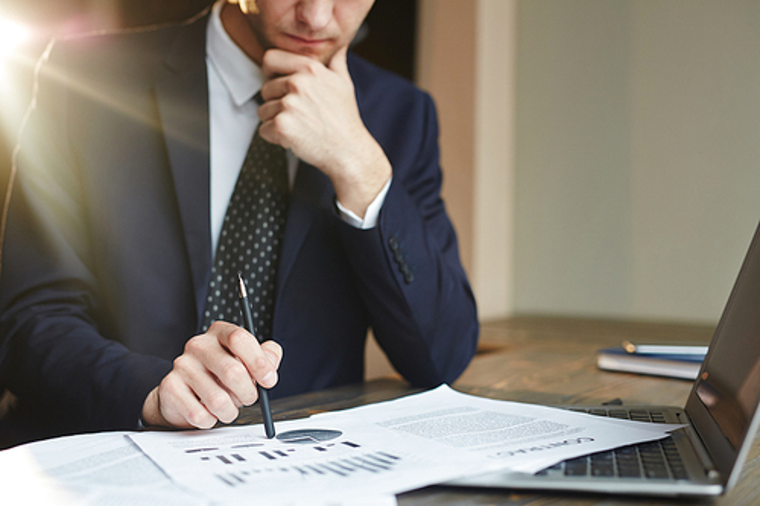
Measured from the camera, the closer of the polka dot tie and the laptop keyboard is the laptop keyboard.
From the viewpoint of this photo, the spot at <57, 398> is 0.975m away.
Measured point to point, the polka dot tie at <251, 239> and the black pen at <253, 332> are 0.303m apart.
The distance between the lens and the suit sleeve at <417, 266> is 1.084m.
